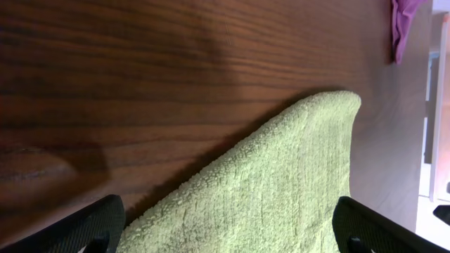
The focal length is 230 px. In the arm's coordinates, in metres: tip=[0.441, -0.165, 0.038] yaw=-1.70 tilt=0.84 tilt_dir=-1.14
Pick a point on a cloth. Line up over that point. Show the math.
Cloth: pixel (254, 206)
Spot straight below the gripper: (167, 182)
Gap right in the image ≈ 0.070 m
Gap up in the image ≈ -0.031 m
Image right, in the arm's axes = (cos(yaw), sin(yaw)) = (cos(-1.70), sin(-1.70)) = (-0.129, -0.992)
Image up, in the arm's axes = (-sin(yaw), cos(yaw)) = (0.992, -0.129)
Move = gap right × image right + gap up × image up = 0.070 × (-0.129, -0.992) + (-0.031) × (0.992, -0.129) = (-0.040, -0.065) m
New position = tip + move = (0.441, -0.165) + (-0.040, -0.065) = (0.401, -0.230) m
Distance to move = √((-0.040)² + (-0.065)²) = 0.076 m
Lined up before the move (within 0.02 m)? 0.076 ≥ 0.02, so no
